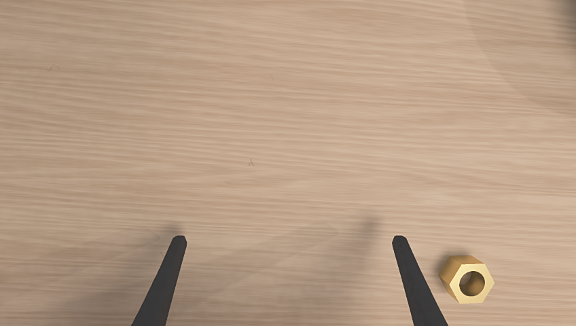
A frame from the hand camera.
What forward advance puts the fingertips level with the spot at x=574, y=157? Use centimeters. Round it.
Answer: approx. 4 cm
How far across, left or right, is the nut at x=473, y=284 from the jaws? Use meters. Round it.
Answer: right: 0.09 m
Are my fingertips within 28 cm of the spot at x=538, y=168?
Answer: yes
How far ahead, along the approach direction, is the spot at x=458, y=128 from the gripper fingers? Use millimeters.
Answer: approx. 43 mm
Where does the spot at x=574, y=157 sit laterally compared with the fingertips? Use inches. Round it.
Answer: right: 6 in
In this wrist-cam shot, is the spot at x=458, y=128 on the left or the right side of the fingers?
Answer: right
